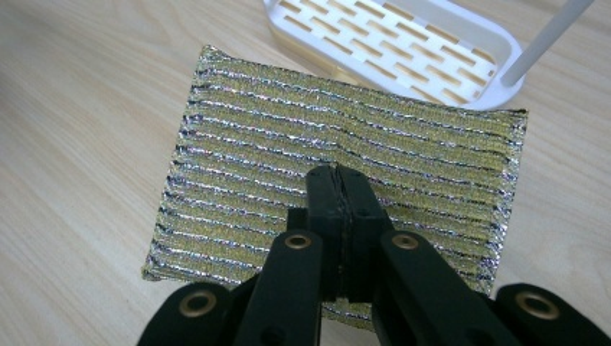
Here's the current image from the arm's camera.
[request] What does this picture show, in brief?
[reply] The picture shows a black gripper above a striped, metallic-looking scouring pad on a light wooden surface, with a white slotted holder behind it.
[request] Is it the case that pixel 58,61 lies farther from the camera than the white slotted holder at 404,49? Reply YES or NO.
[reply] YES.
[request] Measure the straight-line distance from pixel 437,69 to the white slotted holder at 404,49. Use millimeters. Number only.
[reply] 24
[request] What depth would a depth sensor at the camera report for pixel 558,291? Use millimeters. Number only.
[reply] 152
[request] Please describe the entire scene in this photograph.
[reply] A black gripper with closed jaws is positioned over a gold or olive-coloured rectangular pad with shiny silver stripes. The pad lies on a light wood-grain surface. Behind it is a white holder with a slotted cream-coloured base and a pale rod rising at one side.
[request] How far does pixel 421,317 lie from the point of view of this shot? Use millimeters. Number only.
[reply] 52
